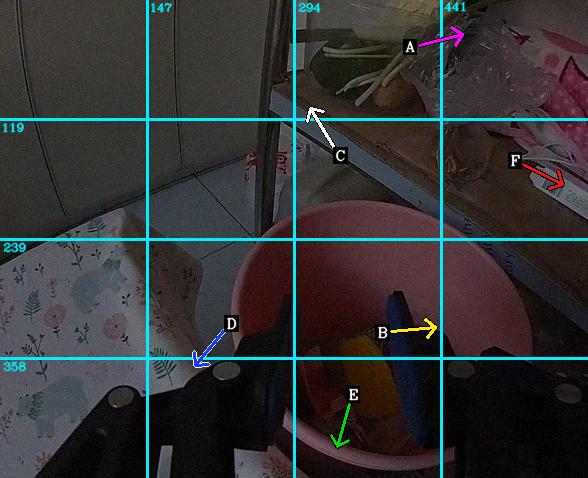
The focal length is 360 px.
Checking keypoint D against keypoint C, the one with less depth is keypoint D.
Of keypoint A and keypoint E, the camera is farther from keypoint A.
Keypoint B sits 13.8 in from the camera.
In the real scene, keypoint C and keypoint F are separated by 13.3 in, point to point.
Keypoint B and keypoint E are 8.8 in apart.
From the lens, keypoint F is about 13.0 in away.
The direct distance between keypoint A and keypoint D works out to 18.0 in.
